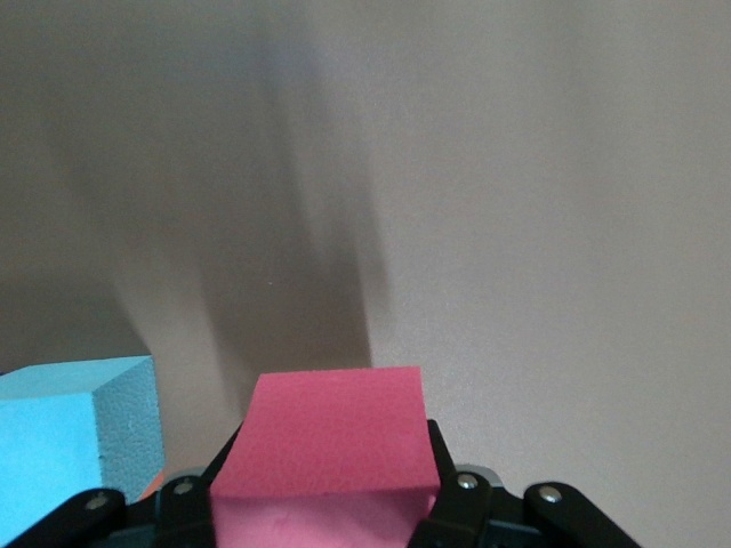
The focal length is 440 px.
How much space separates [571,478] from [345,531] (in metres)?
0.19

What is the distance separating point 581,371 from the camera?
9.52 inches

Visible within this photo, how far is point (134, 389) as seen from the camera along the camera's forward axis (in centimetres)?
20.3

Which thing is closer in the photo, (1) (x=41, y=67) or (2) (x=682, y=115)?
(1) (x=41, y=67)

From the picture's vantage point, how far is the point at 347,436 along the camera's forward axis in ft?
0.42

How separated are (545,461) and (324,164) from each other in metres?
0.20

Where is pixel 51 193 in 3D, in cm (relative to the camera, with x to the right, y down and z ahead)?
(-15.6, -4.1, 21.6)

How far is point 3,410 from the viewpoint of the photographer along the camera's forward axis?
0.16m

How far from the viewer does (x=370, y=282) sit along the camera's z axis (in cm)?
23.0

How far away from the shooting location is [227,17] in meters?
0.22

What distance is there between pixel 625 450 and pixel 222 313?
0.23m

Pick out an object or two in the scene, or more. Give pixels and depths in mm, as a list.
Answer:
- light blue block [75, 440]: 167 mm
- red block [327, 452]: 121 mm

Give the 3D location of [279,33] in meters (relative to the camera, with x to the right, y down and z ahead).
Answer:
(-0.044, -0.121, 0.219)

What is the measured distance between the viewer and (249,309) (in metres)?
0.23

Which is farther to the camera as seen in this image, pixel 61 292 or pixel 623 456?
pixel 623 456

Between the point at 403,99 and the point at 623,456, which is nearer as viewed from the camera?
the point at 403,99

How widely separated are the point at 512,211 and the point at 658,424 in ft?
0.48

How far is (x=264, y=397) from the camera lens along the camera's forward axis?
149 millimetres
